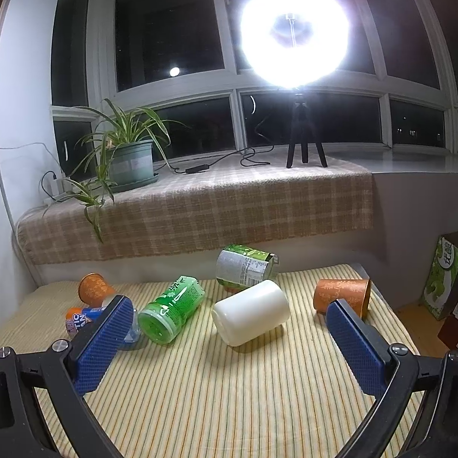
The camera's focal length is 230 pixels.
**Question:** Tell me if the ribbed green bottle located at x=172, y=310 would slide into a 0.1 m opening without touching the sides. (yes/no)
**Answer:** Yes

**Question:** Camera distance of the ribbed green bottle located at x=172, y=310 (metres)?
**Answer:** 0.326 m

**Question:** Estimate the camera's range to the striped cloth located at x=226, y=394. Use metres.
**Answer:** 0.236 m

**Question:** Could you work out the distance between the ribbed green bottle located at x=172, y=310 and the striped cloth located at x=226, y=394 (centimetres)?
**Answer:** 14.7 cm

